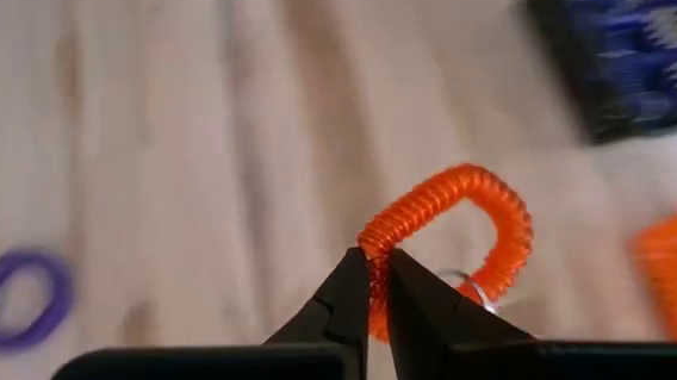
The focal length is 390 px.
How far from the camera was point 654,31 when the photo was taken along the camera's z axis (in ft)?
0.903

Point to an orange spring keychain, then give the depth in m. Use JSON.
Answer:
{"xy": [455, 238], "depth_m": 0.236}

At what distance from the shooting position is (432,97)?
0.865ft

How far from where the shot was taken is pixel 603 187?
0.833 ft

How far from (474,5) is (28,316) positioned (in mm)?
349

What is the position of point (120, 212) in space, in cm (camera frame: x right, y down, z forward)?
(-12.7, 1.3, 22.5)

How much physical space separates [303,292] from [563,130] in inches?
8.09

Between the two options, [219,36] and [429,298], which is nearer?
[429,298]

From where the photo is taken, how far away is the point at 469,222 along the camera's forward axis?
0.240 meters

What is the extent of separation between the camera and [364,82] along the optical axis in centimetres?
26.3

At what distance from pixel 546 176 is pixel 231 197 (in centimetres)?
20.3

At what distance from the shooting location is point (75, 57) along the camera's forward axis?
252 mm

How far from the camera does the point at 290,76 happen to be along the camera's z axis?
0.852 feet

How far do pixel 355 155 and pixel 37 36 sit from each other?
0.224 metres

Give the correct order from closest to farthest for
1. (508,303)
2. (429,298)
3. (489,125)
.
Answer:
(429,298), (508,303), (489,125)

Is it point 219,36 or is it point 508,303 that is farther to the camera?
point 219,36

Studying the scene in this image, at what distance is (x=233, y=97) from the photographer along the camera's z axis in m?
0.252

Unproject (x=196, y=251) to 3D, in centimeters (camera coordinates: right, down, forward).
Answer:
(-8.2, 3.6, 22.2)
